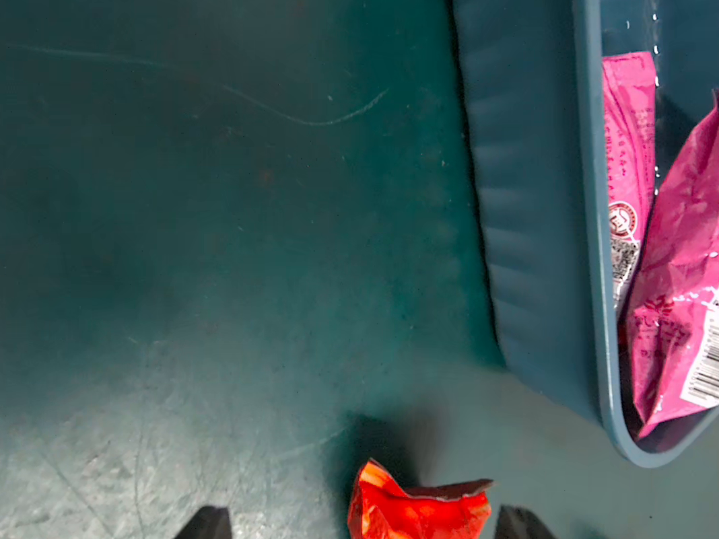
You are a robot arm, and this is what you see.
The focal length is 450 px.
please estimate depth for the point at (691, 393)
roughly 6.6 inches
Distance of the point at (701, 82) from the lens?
roughly 9.0 inches
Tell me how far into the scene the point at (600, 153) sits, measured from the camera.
roughly 5.0 inches
